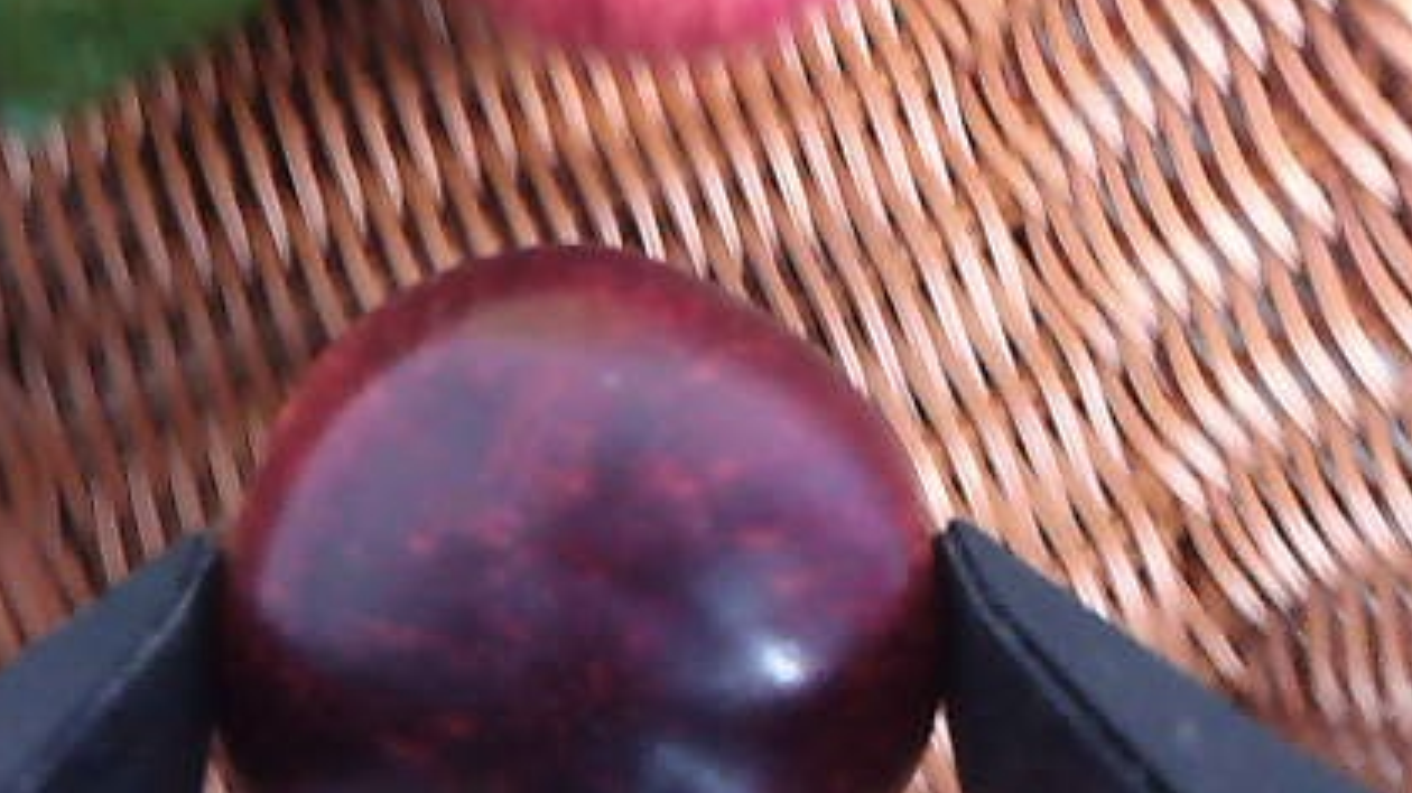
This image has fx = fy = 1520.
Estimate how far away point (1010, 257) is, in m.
0.20
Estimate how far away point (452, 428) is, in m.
0.11
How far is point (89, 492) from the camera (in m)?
0.19
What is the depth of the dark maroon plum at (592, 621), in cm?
10.9
